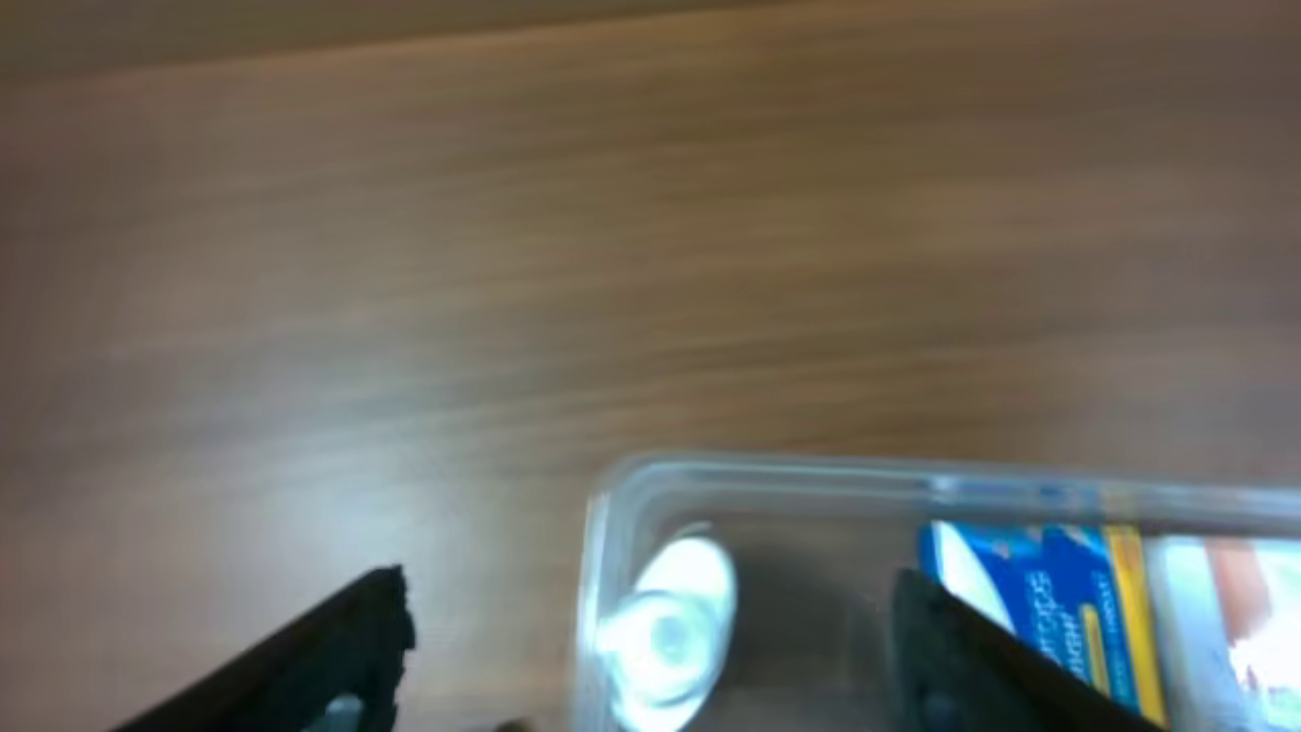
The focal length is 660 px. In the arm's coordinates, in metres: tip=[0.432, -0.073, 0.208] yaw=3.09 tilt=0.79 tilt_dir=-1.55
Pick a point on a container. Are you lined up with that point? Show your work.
Container: pixel (816, 521)
Where the gripper would land if it went straight down: (675, 598)
Gap right in the image ≈ 0.062 m
Gap up in the image ≈ 0.035 m
Image right, in the arm's axes = (cos(yaw), sin(yaw)) = (cos(3.09), sin(3.09)) = (-0.999, 0.052)
Image up, in the arm's axes = (-sin(yaw), cos(yaw)) = (-0.052, -0.999)
Move = gap right · image right + gap up · image up = 0.062 · (-0.999, 0.052) + 0.035 · (-0.052, -0.999) = (-0.064, -0.032) m
Target = tip + move = (0.432, -0.073) + (-0.064, -0.032) = (0.368, -0.105) m
Distance to move = √((-0.064)² + (-0.032)²) = 0.072 m
Lined up (within 0.02 m)? 0.072 ≥ 0.02, so no
